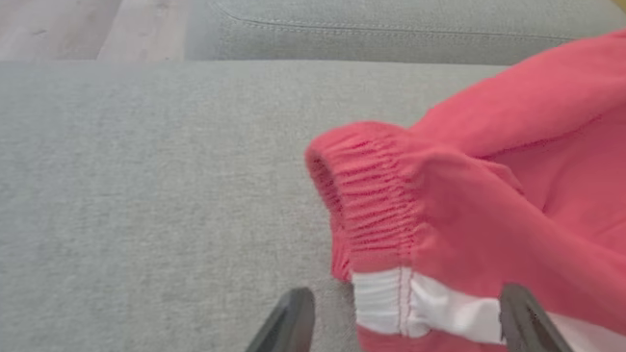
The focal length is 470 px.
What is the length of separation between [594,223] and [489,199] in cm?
7.3

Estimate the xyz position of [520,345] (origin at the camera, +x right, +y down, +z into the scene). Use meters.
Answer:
(0.038, 0.031, 0.079)

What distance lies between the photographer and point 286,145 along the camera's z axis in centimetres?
24.9

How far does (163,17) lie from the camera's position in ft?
4.46

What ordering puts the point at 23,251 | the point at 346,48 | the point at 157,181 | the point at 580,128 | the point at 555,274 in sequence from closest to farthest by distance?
the point at 555,274 < the point at 580,128 < the point at 23,251 < the point at 157,181 < the point at 346,48

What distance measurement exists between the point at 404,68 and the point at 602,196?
0.20 m

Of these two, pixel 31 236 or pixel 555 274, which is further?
pixel 31 236

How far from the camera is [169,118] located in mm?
274

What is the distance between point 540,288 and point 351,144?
0.229ft

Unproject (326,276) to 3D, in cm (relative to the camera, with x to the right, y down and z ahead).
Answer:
(0.5, 3.8, 17.7)

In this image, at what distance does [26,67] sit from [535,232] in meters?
0.33

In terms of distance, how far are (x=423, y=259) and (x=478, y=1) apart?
0.49 m

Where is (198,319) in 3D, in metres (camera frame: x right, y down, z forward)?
(-0.039, 0.049, 0.164)

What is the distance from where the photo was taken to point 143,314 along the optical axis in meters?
0.17

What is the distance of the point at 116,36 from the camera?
1.26 m

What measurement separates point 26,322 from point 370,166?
12.6 centimetres

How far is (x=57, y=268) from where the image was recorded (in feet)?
0.61

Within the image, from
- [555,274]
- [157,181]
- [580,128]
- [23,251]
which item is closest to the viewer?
[555,274]

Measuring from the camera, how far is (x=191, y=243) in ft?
0.64

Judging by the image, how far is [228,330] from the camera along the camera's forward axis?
0.525 feet

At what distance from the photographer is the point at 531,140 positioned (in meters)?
0.17

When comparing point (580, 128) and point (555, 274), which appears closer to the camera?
point (555, 274)

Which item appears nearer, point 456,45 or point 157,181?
point 157,181
